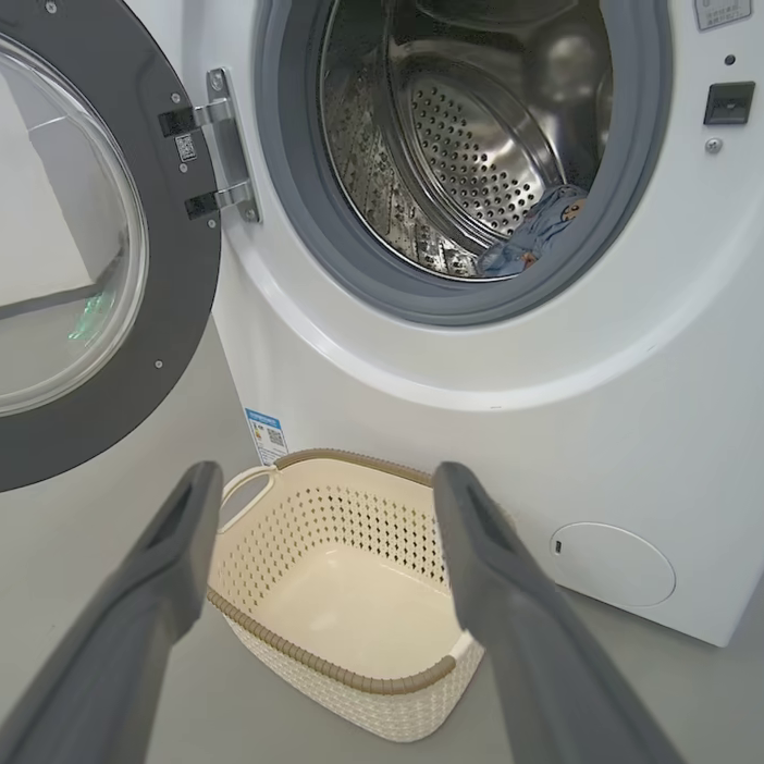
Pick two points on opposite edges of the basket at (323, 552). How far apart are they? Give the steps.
Physical size ≈ 28.1 cm
Edge pixels: (292, 453), (381, 736)
Size in the image = √((381 − 292)² + (736 − 453)²) = 297 px
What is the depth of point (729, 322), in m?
0.319
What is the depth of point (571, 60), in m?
0.601
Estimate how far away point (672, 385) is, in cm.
36.2
